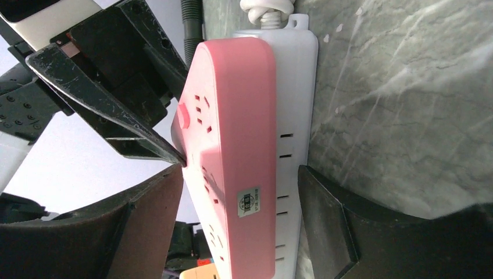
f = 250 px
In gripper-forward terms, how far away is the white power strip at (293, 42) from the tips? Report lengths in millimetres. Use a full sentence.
The forward distance from the fingertips along the approach axis to the white power strip at (293, 42) is 30 mm.
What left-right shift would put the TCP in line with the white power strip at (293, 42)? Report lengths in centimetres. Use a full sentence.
Measured sideways from the fingers, the position of the white power strip at (293, 42) is 2.6 cm to the right.
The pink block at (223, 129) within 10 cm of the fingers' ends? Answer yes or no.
yes
